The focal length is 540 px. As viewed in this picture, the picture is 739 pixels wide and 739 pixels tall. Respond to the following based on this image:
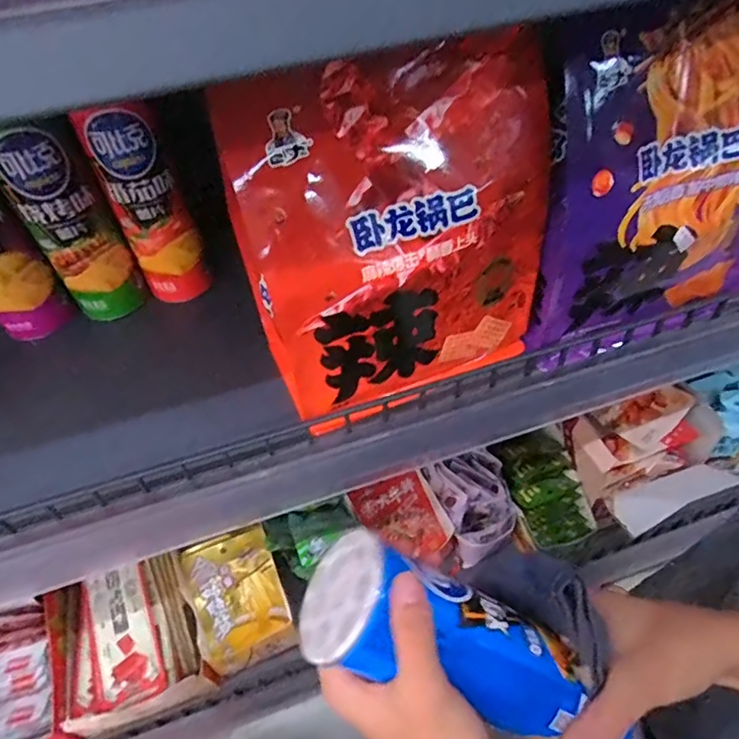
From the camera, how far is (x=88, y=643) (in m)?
0.600

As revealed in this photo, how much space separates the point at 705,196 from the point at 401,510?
18.75 inches

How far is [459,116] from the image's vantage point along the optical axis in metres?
0.322

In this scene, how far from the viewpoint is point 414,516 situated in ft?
2.269

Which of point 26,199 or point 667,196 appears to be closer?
point 667,196

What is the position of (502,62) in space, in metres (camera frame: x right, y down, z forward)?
(0.078, -0.179, 0.313)

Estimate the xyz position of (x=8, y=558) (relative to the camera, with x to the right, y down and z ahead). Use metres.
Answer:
(-0.254, 0.133, 0.377)

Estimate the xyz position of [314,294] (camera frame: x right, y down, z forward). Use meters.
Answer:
(-0.034, -0.047, 0.333)

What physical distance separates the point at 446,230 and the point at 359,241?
2.23 inches

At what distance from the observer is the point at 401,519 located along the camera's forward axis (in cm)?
68.5

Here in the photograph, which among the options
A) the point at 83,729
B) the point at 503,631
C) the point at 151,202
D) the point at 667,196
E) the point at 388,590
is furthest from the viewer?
the point at 83,729

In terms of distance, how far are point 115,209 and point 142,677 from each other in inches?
18.87

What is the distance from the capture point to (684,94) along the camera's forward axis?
34.1 centimetres

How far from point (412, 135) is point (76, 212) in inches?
11.31

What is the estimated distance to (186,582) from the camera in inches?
23.88

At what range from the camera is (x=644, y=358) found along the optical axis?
0.443 m

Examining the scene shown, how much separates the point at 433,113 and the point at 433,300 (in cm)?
11.8

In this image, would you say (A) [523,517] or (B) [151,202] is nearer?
(B) [151,202]

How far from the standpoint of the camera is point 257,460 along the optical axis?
39.5cm

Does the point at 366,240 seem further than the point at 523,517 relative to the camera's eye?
No

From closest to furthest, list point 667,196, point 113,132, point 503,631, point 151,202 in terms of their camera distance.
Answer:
point 503,631 < point 667,196 < point 113,132 < point 151,202

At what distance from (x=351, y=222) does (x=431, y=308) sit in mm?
89

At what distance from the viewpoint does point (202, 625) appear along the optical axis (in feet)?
1.999
